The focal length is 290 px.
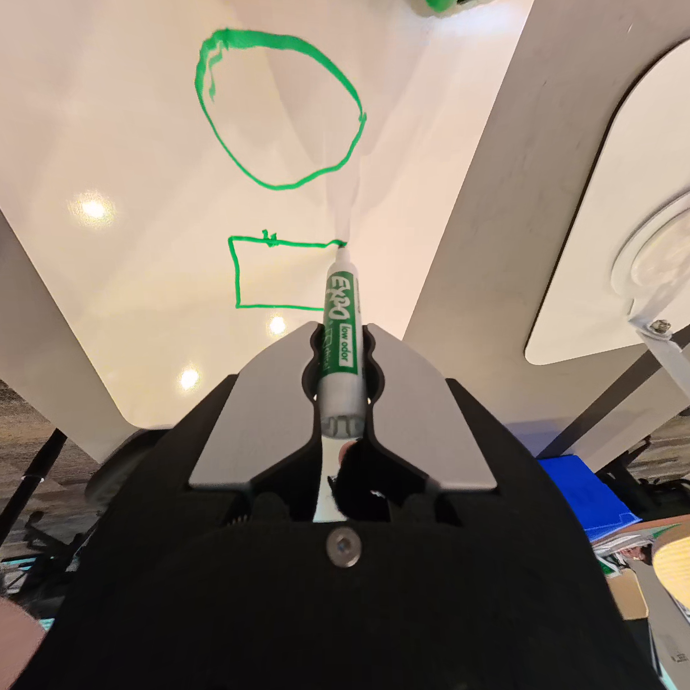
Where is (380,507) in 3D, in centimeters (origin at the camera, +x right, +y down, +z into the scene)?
(1.6, 7.4, 13.1)

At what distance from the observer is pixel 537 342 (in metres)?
0.26

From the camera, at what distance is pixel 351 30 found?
0.12m

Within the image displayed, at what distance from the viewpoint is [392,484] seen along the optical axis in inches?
2.78

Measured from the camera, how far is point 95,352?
20.0 centimetres

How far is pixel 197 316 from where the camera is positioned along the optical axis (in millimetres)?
194

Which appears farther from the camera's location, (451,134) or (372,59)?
(451,134)

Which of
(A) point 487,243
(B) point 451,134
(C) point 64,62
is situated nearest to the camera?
(C) point 64,62

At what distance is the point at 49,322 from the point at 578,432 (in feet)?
1.95

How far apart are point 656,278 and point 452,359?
15.8 centimetres

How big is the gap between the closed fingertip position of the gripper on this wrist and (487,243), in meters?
0.12

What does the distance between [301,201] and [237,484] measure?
14.3 cm

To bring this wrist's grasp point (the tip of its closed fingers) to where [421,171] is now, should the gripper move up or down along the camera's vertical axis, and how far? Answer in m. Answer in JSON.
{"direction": "up", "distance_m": 0.085}

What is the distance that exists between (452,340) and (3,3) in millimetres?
282

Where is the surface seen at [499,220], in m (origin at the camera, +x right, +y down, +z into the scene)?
(0.097, -0.078, 0.182)

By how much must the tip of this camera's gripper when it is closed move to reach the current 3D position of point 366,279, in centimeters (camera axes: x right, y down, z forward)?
(1.5, -3.6, 5.1)

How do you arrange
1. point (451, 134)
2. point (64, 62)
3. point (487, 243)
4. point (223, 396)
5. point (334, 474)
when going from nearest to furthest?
point (223, 396), point (64, 62), point (451, 134), point (487, 243), point (334, 474)

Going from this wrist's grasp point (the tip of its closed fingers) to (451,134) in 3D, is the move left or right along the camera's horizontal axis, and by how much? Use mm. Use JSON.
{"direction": "right", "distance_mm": 55}

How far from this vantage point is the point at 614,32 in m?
0.13

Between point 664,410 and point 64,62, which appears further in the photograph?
point 664,410

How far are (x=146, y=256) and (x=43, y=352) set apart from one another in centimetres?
11.1

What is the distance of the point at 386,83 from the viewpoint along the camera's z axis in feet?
0.42

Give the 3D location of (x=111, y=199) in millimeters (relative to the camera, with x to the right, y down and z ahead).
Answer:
(-115, -72, 142)

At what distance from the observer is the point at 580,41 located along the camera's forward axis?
0.13 meters

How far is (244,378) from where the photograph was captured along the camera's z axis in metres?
0.09

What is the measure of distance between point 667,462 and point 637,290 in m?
4.59

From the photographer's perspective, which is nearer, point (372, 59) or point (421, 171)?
point (372, 59)
